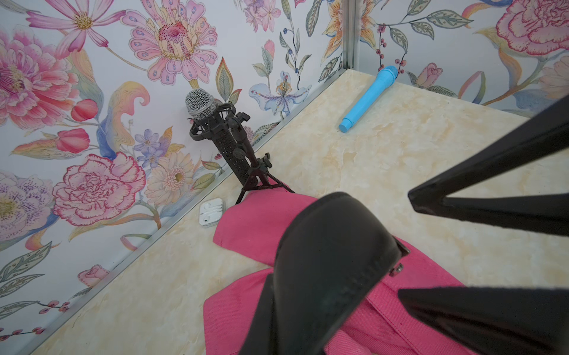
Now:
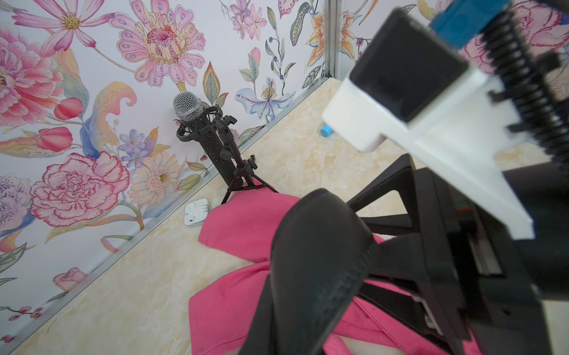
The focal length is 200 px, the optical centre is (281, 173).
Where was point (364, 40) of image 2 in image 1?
[386, 26]
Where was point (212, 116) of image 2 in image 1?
[225, 114]
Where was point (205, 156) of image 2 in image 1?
[219, 155]
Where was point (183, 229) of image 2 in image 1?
[198, 229]
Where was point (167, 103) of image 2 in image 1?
[180, 102]
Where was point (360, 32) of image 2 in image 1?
[382, 17]
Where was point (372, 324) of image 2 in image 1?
[400, 341]
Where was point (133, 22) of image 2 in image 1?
[144, 19]
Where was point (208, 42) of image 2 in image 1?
[220, 36]
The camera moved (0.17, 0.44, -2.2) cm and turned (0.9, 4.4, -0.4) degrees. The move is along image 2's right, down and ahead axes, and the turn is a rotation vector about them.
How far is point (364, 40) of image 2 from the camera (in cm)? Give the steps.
Match in image 1: (386, 26)
Lens distortion: small, but non-square pixels can throw off triangulation
Depth by eye ≈ 61.5 cm
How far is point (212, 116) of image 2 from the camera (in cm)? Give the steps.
Match in image 1: (225, 114)
Lens distortion: small
Without the rotation = (225, 114) rotated by (-0.9, -4.4, 0.4) degrees = (209, 116)
Parallax in x = 209 - 212 = -3 px, too small to triangulate
Depth by eye ≈ 38.6 cm
